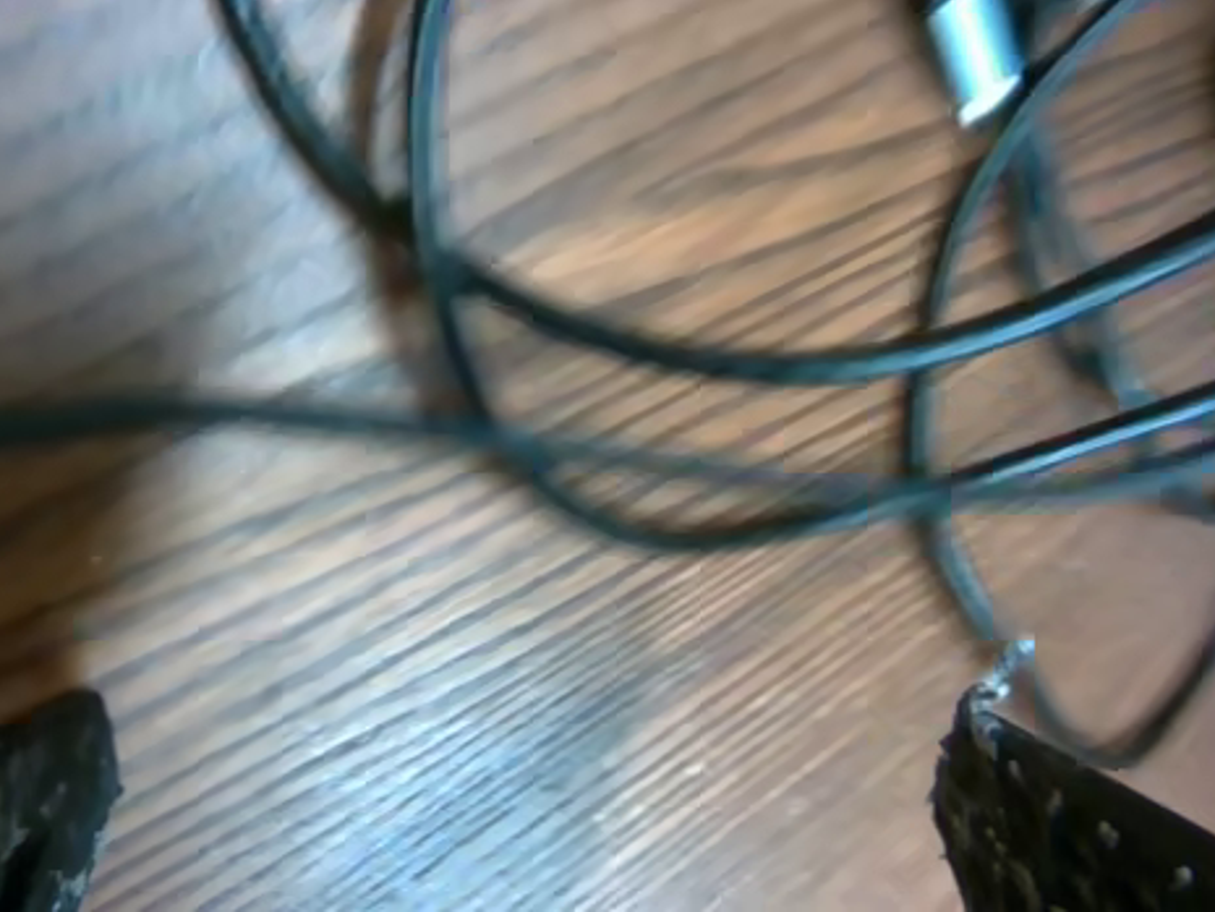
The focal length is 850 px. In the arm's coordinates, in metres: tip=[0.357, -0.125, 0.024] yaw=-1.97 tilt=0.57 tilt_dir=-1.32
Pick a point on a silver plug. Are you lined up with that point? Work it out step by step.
Silver plug: pixel (973, 35)
Where the gripper would land: (425, 647)
Offset right in the image ≈ 0.102 m
Offset up in the image ≈ 0.102 m
Image right, in the arm's axes = (cos(yaw), sin(yaw)) = (cos(-1.97), sin(-1.97)) = (-0.389, -0.921)
Image up, in the arm's axes = (-sin(yaw), cos(yaw)) = (0.921, -0.389)
Move = offset right × image right + offset up × image up = 0.102 × (-0.389, -0.921) + 0.102 × (0.921, -0.389) = (0.054, -0.134) m
Goal = tip + move = (0.357, -0.125) + (0.054, -0.134) = (0.411, -0.259) m
Distance to move = √(0.054² + (-0.134)²) = 0.144 m
Lined up (within 0.02 m)? 0.144 ≥ 0.02, so no
